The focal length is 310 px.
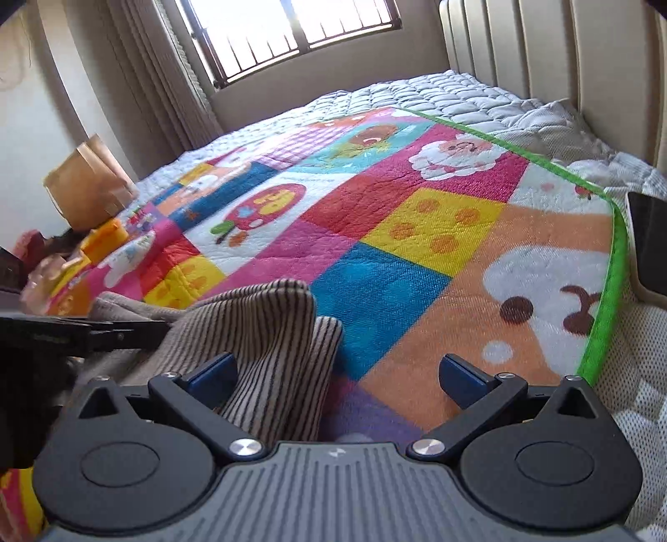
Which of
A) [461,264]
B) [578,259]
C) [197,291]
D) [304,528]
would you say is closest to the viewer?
[304,528]

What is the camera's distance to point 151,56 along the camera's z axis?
1.45m

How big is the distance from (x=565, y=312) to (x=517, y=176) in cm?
16.2

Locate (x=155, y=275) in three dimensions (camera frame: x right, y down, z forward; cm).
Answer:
(-24.2, -1.1, 36.6)

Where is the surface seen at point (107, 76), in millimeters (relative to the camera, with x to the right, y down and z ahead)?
(-1640, -1477, 1385)

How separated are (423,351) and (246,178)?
0.45 m

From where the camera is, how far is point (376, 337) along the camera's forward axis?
0.617ft

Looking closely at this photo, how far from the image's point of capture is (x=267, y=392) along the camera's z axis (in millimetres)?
120

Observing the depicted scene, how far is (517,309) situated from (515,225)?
0.08 meters

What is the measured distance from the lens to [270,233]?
13.05 inches

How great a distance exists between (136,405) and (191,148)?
7.773 feet

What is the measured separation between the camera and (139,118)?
176.1 cm

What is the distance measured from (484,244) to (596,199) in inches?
4.25

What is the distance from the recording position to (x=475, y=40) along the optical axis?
602 mm

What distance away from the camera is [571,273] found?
156 millimetres

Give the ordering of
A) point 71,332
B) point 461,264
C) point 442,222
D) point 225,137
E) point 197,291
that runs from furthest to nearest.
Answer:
point 225,137
point 197,291
point 442,222
point 461,264
point 71,332

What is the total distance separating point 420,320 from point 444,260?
0.183ft

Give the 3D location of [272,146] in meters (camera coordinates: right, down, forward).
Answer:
(-0.140, -0.297, 0.620)

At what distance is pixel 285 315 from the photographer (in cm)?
13.8

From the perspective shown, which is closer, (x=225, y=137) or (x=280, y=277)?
(x=280, y=277)

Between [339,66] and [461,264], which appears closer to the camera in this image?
[461,264]

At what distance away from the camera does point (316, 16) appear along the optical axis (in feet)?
4.83
